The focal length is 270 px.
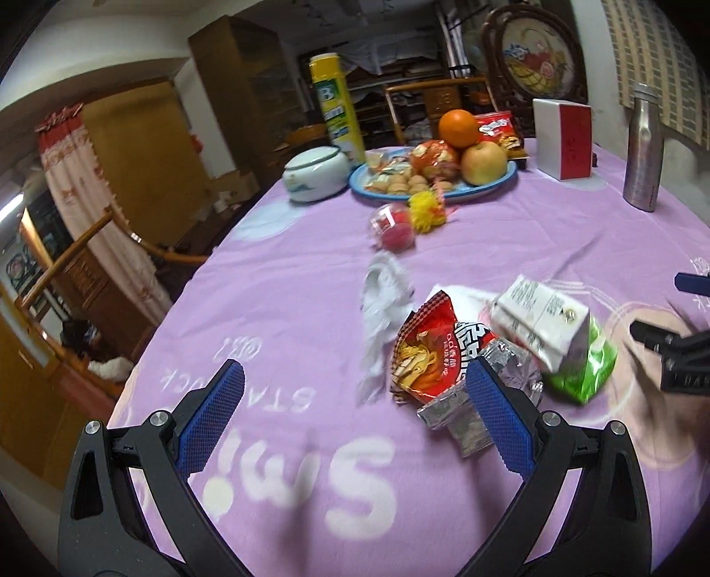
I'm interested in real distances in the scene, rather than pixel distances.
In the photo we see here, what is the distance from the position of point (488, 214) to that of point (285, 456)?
357 mm

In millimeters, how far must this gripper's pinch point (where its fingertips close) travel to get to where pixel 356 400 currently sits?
76

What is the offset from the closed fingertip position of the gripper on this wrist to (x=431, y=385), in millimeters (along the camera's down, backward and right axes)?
(24, -15, 43)

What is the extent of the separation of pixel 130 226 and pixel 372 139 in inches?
122.20

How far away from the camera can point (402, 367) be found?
0.530ft

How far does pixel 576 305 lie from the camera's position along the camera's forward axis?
10.3cm

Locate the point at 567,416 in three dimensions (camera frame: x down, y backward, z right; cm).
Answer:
(8.8, -12.5, 14.1)

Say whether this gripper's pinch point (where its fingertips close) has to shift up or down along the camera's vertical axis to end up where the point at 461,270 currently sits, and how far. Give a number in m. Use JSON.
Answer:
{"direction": "up", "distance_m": 0.048}

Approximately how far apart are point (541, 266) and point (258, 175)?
2.291 meters

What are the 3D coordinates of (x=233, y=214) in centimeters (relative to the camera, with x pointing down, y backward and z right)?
(-51.3, -183.6, -90.3)

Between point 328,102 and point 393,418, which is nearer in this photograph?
point 393,418

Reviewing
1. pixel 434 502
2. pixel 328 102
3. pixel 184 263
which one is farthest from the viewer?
pixel 184 263

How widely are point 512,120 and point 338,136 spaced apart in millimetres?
364

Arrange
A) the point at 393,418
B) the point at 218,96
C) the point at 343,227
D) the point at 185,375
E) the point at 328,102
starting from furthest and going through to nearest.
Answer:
1. the point at 218,96
2. the point at 328,102
3. the point at 343,227
4. the point at 185,375
5. the point at 393,418

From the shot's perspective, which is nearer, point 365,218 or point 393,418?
point 393,418

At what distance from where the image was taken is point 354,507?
12.6cm

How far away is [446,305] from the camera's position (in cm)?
16.8

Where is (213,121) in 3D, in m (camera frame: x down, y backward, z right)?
(-1.396, -1.812, -1.220)

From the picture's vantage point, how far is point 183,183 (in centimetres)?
182.3

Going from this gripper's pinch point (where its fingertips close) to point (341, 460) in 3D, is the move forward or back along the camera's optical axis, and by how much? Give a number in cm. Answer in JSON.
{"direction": "forward", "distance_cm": 2.3}

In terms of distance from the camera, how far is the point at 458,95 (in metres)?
1.041

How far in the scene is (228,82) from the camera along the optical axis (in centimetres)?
159.1

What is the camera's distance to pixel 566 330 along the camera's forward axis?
10.3 cm

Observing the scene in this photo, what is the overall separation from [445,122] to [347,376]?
1.329ft

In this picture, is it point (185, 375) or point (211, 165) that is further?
point (211, 165)

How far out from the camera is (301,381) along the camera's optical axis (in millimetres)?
212

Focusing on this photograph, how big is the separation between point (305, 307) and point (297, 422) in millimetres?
127
